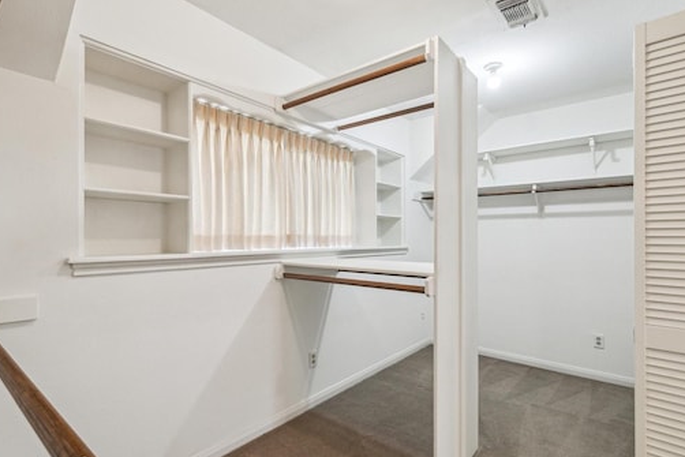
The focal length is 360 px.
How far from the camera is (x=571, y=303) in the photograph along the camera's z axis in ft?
11.5

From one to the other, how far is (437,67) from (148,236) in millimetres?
1741

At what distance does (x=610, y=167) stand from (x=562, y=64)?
1.12 metres

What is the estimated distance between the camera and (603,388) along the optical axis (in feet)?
10.3

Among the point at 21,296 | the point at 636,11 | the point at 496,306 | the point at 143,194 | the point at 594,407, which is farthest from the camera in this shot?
the point at 496,306

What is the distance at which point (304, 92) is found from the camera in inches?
92.1

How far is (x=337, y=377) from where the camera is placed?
9.67 feet

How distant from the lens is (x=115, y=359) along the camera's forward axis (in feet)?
5.35

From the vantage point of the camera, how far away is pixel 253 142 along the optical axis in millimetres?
2391

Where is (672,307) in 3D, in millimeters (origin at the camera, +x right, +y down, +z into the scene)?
(1192, 291, 1326)

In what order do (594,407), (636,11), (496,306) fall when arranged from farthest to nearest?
(496,306) → (594,407) → (636,11)

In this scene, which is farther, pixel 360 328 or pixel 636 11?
pixel 360 328

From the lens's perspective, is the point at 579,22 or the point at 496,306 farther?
the point at 496,306

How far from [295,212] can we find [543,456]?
2.24m

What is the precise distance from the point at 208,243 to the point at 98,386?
896 mm

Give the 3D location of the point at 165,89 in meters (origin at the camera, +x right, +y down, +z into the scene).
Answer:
(-1.02, -0.79, 2.06)

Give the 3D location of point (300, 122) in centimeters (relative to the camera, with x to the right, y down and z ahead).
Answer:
(-31, -78, 266)

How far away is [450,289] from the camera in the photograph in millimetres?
1853

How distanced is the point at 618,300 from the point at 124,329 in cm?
387

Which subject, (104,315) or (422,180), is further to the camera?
(422,180)

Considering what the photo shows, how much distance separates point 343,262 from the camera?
223 centimetres

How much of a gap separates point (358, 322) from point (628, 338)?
236 cm

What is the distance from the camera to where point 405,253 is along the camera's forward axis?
3962 millimetres
